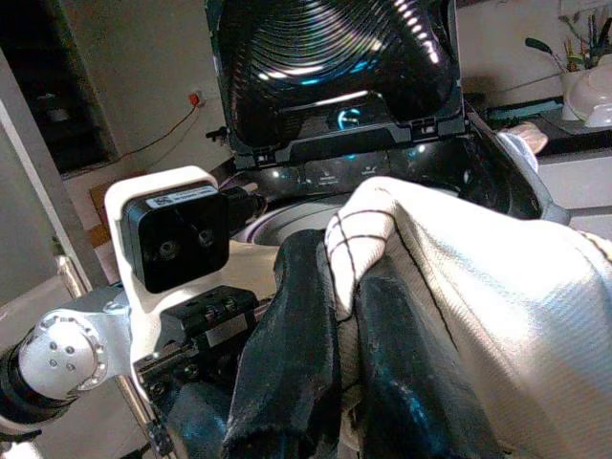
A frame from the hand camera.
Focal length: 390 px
How far does the camera sit from the point at column 29, row 388? Measure in m. 0.248 m.
Depth of the point at column 586, row 423 from the viewer? Measure in m. 0.073 m.
What's the range from the camera to the point at column 114, row 325? Measure in m. 0.227 m.
From the camera's point of view, is the point at column 152, row 262 or the point at column 31, row 376 farther away? The point at column 31, row 376.
I need to know which of the point at column 41, row 232 and the point at column 476, row 319 is farther from the camera. The point at column 41, row 232.
In the actual world, the point at column 476, row 319 is how far from the point at column 114, row 325? Measure in m. 0.211 m.
